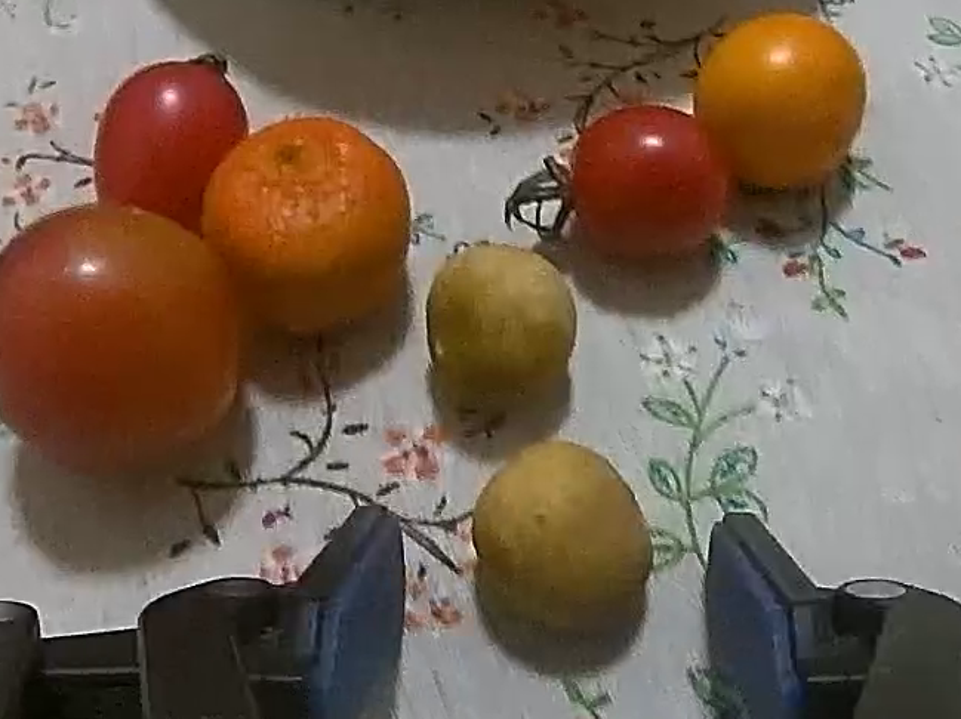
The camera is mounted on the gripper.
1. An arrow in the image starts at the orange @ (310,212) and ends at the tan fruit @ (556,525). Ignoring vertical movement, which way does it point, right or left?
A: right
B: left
A
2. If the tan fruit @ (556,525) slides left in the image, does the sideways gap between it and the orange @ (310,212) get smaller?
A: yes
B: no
A
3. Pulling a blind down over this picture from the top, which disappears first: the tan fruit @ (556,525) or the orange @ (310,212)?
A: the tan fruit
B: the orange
B
